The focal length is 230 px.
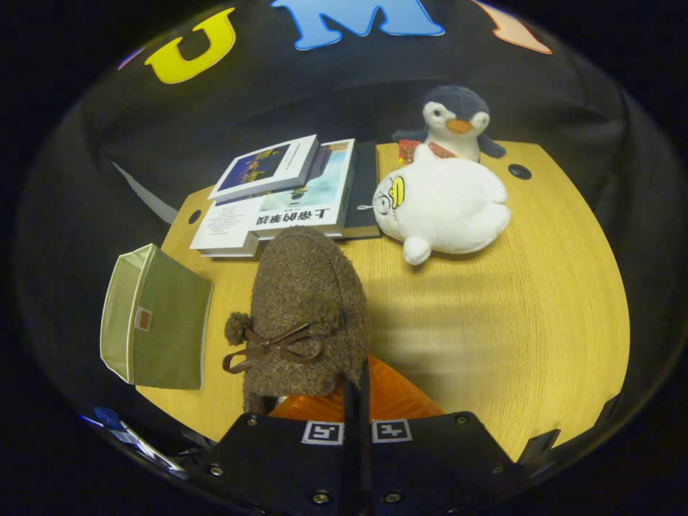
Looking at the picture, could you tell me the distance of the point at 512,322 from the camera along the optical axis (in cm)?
24.9

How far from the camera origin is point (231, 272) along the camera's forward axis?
0.440m

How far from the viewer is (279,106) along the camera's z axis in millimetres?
475

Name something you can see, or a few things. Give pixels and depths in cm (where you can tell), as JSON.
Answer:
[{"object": "wooden table", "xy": [508, 315], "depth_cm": 25.6}, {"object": "plush penguin", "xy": [456, 122], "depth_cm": 23.5}, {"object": "white plush toy", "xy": [444, 208], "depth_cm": 25.7}, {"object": "brown fuzzy shoe", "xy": [308, 301], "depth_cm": 12.3}, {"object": "olive-green fabric storage box", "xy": [158, 325]}]

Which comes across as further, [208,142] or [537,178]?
[208,142]

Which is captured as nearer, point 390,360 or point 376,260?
point 390,360

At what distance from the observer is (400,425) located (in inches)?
2.39

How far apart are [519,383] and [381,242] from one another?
0.327 m

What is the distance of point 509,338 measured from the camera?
0.240 meters

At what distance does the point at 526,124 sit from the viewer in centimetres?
35.2

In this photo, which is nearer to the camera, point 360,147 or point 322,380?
point 322,380

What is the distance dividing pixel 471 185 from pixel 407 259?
13.7 centimetres

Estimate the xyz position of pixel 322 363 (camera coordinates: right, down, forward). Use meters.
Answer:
(-0.011, 0.059, 0.104)

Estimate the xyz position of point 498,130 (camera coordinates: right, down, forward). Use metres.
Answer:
(0.371, -0.372, 0.403)

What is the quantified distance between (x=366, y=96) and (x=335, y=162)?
0.849 ft

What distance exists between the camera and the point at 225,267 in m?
0.453

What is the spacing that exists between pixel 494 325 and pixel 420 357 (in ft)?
0.374

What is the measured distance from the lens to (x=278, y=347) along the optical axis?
110 millimetres
